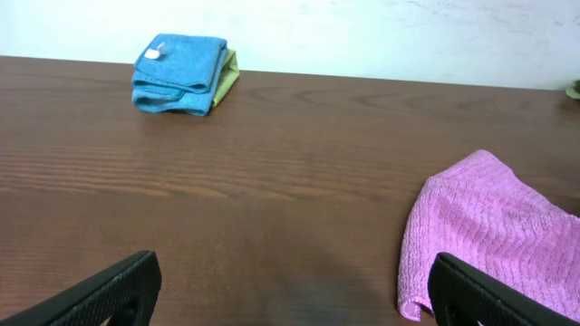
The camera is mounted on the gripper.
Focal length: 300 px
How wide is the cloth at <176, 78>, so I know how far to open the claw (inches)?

4.6 inches

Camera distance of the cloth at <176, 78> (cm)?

43.4 centimetres

